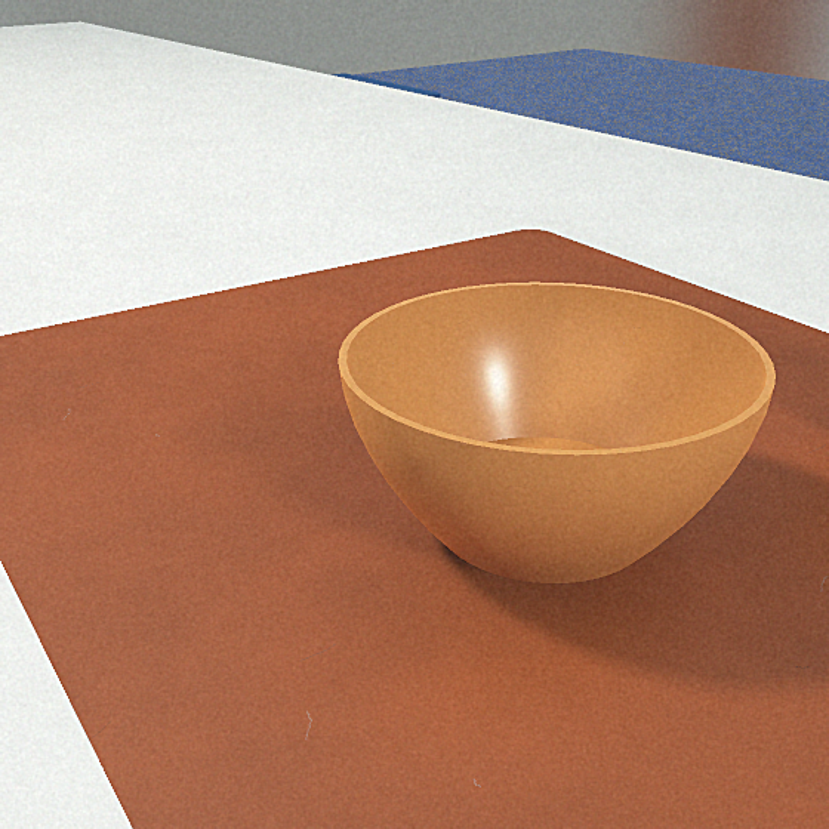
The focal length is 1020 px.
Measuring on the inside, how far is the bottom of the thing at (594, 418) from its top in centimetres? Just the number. 4.4
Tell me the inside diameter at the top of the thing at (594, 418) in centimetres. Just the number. 10.8
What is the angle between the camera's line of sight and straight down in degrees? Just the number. 64
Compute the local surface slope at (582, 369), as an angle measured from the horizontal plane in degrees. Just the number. 64
